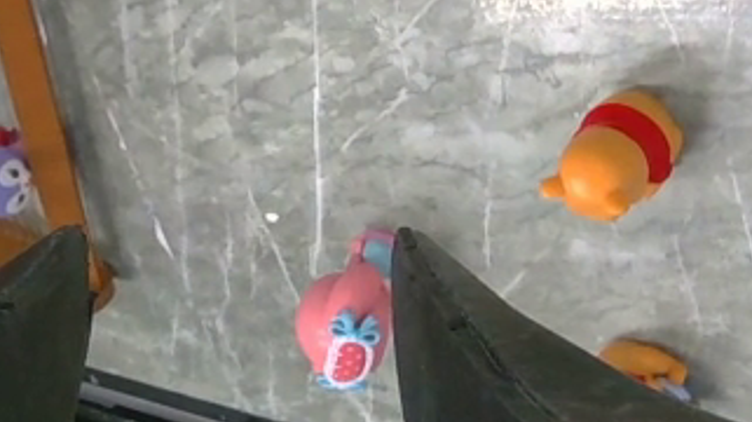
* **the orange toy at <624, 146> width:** 28 millimeters.
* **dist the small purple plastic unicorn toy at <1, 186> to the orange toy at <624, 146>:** 311 millimeters.
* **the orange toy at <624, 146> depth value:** 253 millimeters.
